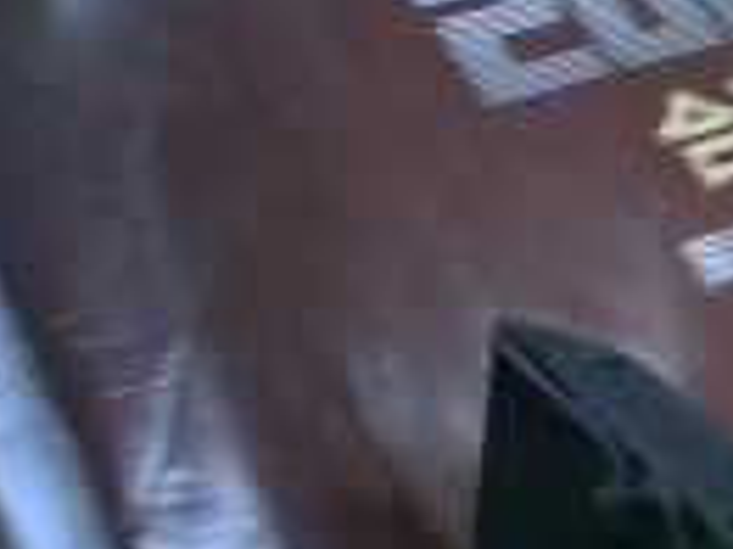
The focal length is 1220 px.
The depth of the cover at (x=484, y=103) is 14.7 cm.
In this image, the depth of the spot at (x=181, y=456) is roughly 11.3 cm.
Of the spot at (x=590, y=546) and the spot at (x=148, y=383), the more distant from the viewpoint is the spot at (x=148, y=383).
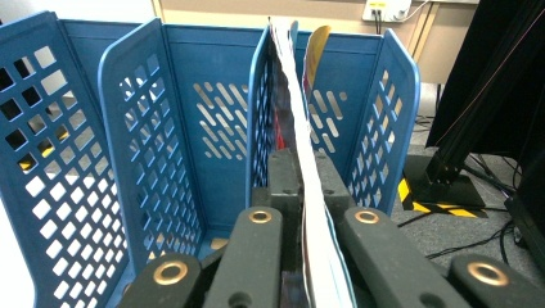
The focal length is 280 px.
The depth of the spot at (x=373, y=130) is 20.7 cm.
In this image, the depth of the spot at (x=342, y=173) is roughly 27.9 cm.
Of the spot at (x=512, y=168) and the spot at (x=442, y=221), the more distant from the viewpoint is the spot at (x=512, y=168).
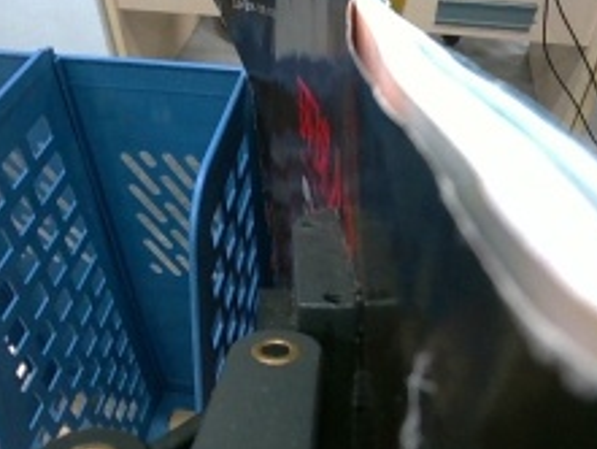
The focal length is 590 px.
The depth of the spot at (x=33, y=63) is 22.0 cm.
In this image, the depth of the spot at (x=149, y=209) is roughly 29.0 cm.
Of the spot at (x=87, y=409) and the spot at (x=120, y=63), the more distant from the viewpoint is the spot at (x=87, y=409).
